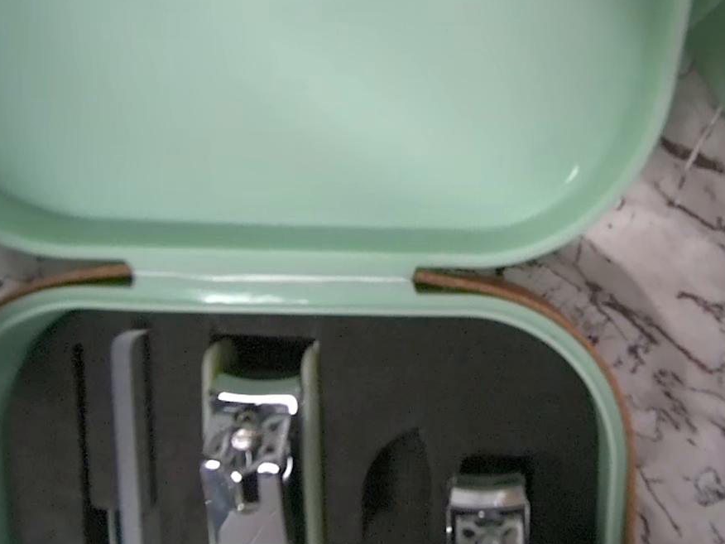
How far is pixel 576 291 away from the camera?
9.6 centimetres

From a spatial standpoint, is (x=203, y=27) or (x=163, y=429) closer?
(x=203, y=27)

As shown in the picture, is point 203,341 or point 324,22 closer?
point 324,22

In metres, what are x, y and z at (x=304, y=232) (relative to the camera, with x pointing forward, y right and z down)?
(0.080, -0.007, -0.005)

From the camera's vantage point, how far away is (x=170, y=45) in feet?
0.232

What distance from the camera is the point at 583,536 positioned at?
86mm

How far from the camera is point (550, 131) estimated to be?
0.221ft

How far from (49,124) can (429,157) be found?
0.151 feet

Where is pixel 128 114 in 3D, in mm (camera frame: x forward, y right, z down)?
(76, -27, -17)

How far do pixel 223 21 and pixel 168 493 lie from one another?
0.072 metres

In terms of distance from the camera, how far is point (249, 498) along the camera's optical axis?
0.312 ft

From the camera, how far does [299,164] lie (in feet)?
0.246

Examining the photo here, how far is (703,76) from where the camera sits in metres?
0.087

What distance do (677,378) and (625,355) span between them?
0.011 meters

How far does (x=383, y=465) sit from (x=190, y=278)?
41mm

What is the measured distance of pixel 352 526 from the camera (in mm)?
96

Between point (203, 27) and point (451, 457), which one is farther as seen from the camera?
point (451, 457)
